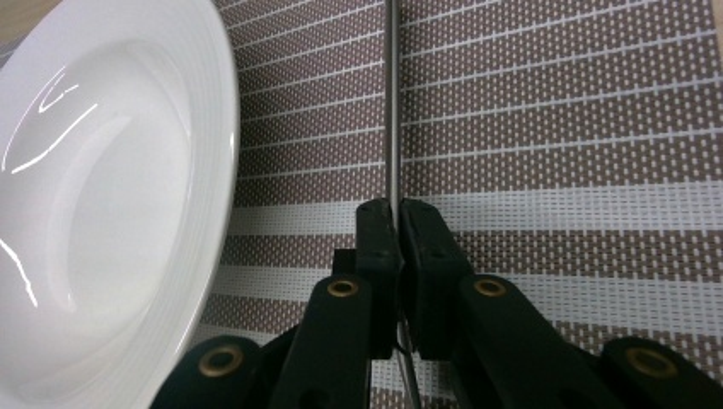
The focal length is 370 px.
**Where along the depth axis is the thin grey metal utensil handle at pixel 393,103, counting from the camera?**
0.121 metres

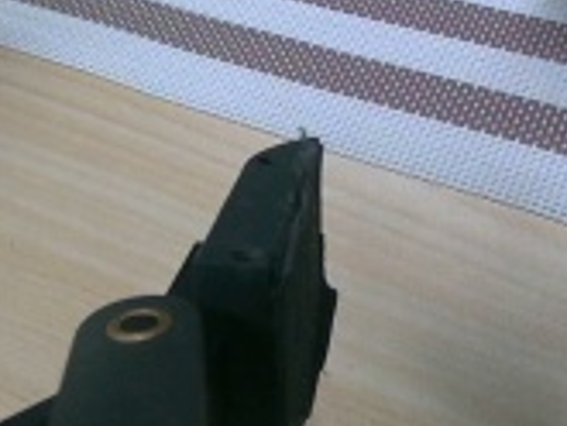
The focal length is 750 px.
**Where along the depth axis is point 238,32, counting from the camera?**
0.188 metres

